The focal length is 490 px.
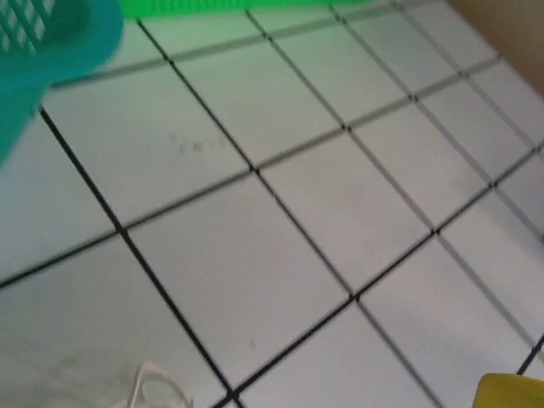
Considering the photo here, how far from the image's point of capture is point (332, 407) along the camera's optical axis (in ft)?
0.812

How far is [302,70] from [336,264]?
17.0 cm

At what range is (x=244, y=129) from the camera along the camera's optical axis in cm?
32.8

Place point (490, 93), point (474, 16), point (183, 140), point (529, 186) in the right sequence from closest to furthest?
point (183, 140)
point (529, 186)
point (490, 93)
point (474, 16)

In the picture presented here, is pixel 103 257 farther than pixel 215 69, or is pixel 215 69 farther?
pixel 215 69

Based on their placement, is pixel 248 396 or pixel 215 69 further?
pixel 215 69

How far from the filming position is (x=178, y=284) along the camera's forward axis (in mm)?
245

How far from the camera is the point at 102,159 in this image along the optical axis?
10.42 inches

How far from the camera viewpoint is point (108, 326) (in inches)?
8.58

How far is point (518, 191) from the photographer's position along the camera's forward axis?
43.3cm

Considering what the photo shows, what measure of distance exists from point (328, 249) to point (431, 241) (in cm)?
8.9

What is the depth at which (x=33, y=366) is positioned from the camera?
0.639 ft

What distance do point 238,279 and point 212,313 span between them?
26mm

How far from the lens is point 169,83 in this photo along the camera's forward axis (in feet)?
1.048

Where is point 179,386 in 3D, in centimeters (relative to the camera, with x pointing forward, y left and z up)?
(21.8, 4.3, -8.5)

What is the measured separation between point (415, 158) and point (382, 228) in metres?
0.088

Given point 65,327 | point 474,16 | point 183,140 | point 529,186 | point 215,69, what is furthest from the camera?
point 474,16

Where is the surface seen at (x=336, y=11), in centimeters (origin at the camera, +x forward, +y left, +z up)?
(46.4, -5.9, 17.9)

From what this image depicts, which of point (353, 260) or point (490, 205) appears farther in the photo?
point (490, 205)

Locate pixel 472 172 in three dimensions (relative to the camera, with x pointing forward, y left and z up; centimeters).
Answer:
(41.8, -16.5, 2.6)

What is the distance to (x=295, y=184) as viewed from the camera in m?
0.321

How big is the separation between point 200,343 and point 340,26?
1.088ft

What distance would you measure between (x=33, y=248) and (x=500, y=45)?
1.894 ft
